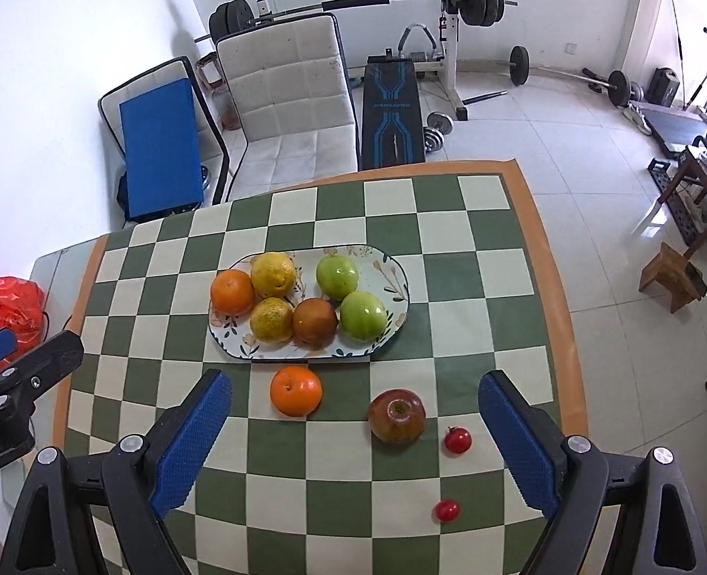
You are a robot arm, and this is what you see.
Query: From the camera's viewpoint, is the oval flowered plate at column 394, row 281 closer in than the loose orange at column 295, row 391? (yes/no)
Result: no
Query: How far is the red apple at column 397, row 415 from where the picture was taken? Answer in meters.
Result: 0.330
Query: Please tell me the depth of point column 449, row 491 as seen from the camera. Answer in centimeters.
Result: 33.0
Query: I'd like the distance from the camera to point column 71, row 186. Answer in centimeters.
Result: 76.7
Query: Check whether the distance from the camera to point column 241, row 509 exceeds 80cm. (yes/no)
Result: no
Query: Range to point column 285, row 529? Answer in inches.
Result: 12.9
